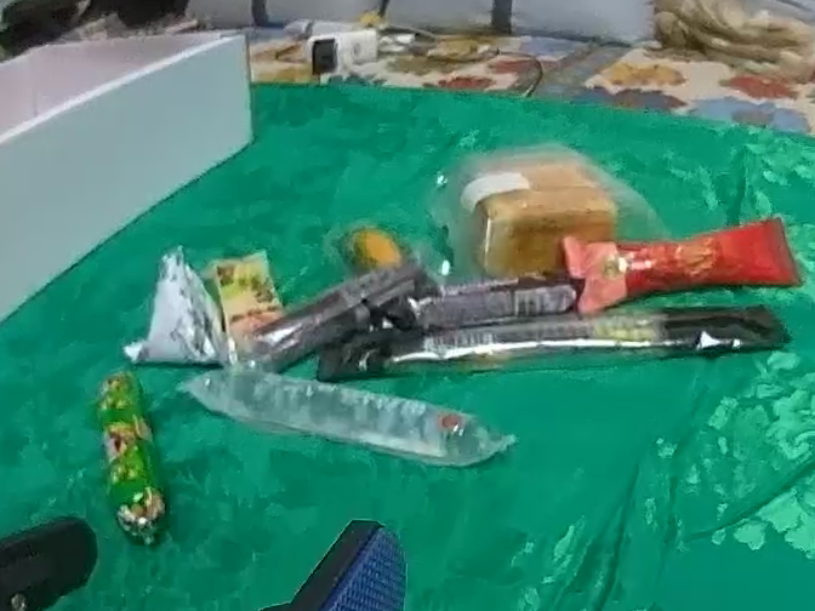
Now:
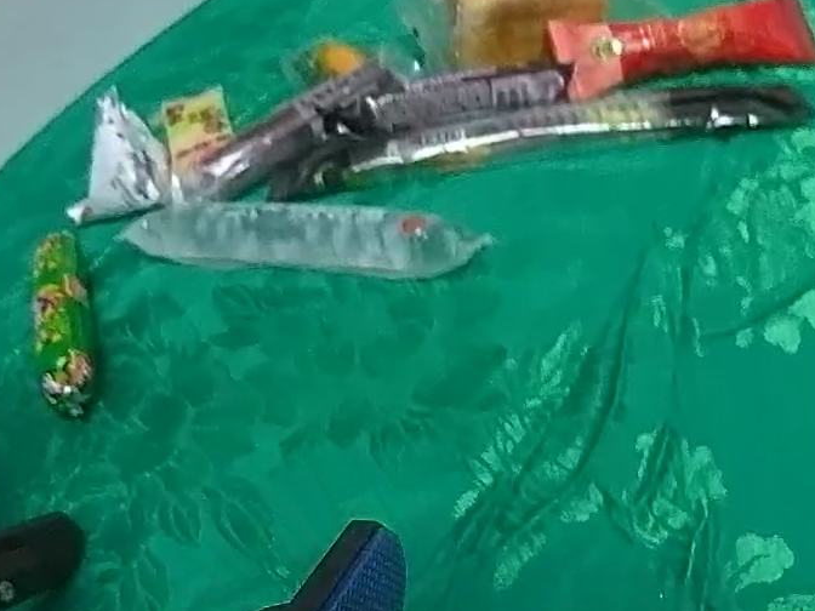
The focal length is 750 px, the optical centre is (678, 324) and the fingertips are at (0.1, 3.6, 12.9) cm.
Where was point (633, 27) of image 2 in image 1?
[637, 247]
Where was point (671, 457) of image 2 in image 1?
out of view
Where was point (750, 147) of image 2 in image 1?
[732, 367]
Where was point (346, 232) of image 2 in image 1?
[391, 419]
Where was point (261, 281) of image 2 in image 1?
[314, 450]
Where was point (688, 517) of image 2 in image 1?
out of view
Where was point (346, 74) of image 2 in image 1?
[386, 267]
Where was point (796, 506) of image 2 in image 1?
out of view
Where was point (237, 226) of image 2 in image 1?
[292, 398]
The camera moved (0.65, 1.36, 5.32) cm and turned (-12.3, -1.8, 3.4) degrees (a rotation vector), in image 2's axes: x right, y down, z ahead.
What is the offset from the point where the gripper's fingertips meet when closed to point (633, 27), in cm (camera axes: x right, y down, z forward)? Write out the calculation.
Same point in image 1: (637, 247)
Lens distortion: too large to triangulate
Depth ~ 32.3 cm
Right of the camera ~ -2.0 cm
Down from the camera ~ -13.6 cm
From the fingertips = (right, down, depth) - fingertips = (-2.0, -13.6, 32.3) - (0.1, 3.6, 12.9) = (-2.1, -17.2, 19.4) cm
Between the fingers? no
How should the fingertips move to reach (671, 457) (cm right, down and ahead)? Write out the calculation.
Same point in image 1: out of view, so can't triangulate
Depth ~ 18.4 cm
Right of the camera = (x - centre x) * depth / focal length = (671 - 678) * 18.4 / 750 = -0.2 cm
Down from the camera = (y - centre y) * depth / focal length = (457 - 324) * 18.4 / 750 = 3.3 cm
From the fingertips = (right, down, depth) - fingertips = (-0.2, 3.3, 18.4) - (0.1, 3.6, 12.9) = (-0.3, -0.3, 5.5) cm
Between the fingers? no
